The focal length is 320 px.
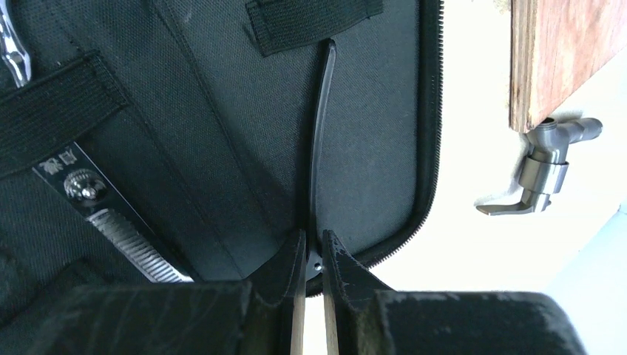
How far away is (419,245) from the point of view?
0.235 metres

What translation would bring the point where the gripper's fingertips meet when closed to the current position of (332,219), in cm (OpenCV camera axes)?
(0.8, -0.8, 1.3)

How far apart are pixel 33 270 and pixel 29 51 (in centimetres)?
6.0

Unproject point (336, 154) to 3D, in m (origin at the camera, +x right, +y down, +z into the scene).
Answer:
(0.007, -0.012, 0.144)

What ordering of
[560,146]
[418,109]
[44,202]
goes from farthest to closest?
[560,146] → [418,109] → [44,202]

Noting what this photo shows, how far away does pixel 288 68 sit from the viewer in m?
0.115

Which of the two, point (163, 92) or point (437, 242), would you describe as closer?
point (163, 92)

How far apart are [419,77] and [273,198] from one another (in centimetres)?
9.2

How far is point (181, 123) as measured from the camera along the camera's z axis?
101 mm

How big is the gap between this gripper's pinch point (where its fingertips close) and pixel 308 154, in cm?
4.0

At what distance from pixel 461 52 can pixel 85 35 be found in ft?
0.529

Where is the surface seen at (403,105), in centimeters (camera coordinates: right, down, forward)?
(4.1, -3.7, 15.6)

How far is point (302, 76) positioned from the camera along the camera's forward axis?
0.119 meters

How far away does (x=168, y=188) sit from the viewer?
0.107 metres

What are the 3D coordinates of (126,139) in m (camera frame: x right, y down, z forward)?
(-0.056, -0.012, 0.093)

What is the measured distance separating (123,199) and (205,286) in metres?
0.081

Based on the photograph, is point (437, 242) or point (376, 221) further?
point (437, 242)

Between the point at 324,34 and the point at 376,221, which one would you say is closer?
the point at 324,34

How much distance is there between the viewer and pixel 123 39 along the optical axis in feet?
0.280

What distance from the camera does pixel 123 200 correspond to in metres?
0.098

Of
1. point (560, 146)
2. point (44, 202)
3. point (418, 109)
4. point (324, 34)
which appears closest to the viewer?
point (44, 202)

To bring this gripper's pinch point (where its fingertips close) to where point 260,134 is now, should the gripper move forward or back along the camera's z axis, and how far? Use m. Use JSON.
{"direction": "back", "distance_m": 0.030}

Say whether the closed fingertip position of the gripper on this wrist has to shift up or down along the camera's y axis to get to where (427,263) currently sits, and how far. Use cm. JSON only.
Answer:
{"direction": "down", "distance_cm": 3.9}

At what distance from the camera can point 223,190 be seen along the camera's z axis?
0.120m

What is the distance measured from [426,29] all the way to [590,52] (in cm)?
15.0

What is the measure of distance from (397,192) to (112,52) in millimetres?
145

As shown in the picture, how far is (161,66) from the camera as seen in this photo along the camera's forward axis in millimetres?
92
